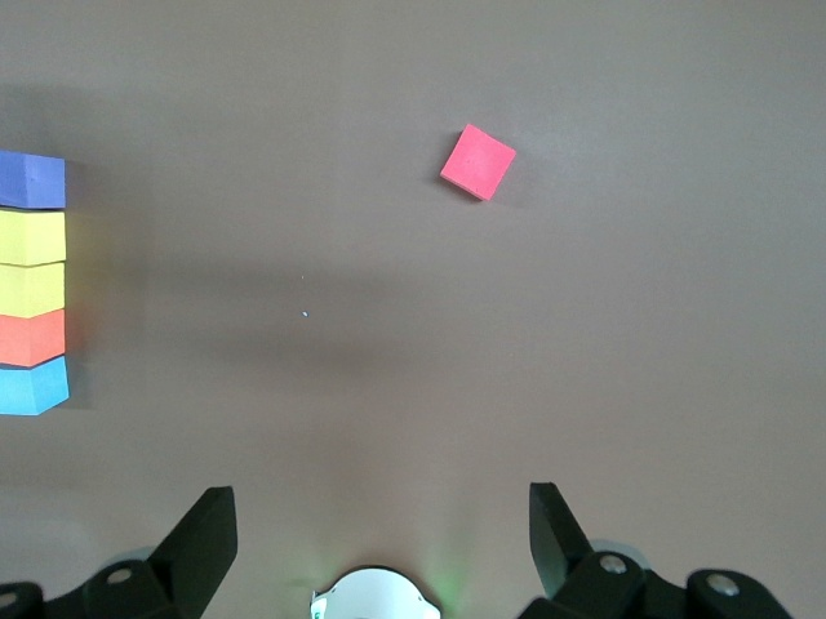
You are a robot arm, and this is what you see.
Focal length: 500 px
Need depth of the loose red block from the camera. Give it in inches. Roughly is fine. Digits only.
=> 21
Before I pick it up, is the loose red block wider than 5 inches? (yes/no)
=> No.
